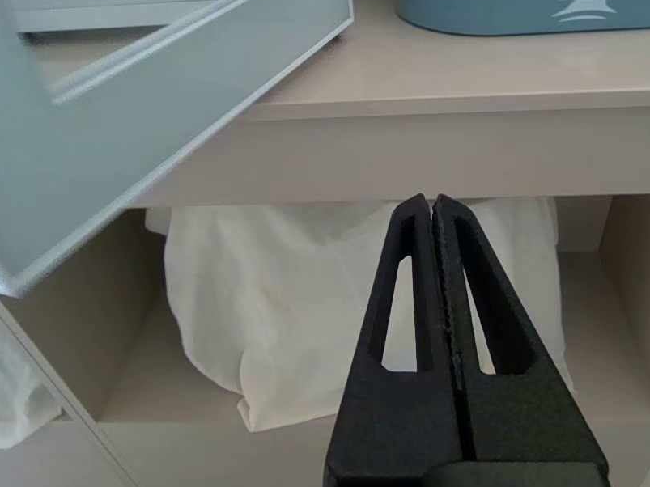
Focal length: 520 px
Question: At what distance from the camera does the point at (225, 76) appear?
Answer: 0.333 m

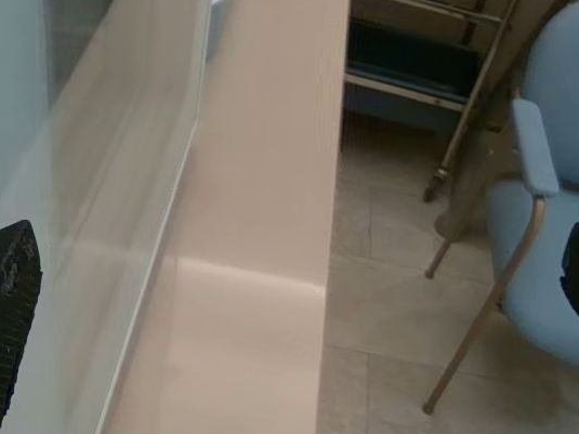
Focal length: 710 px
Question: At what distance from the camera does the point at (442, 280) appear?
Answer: 1.890 m

